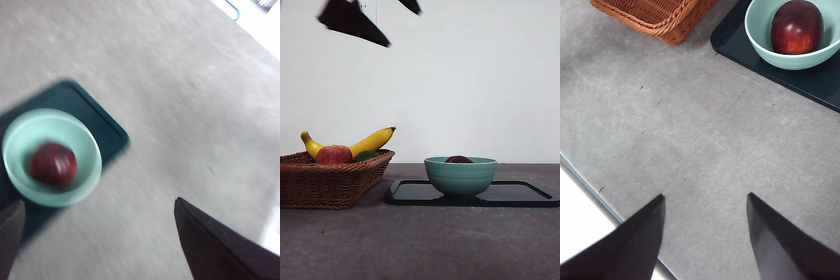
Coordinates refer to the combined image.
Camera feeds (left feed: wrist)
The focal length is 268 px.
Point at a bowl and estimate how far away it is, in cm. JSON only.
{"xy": [29, 133], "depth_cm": 36.5}
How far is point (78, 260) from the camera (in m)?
0.343
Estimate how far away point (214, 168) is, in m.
0.488
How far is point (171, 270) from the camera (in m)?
0.373
